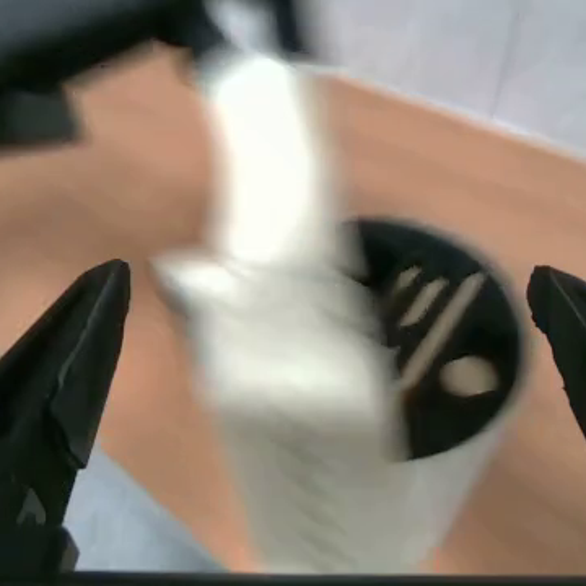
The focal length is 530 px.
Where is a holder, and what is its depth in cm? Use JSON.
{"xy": [443, 352], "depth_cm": 23.8}
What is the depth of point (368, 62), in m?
0.749
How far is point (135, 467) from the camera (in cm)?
41.7
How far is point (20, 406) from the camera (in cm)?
7.7
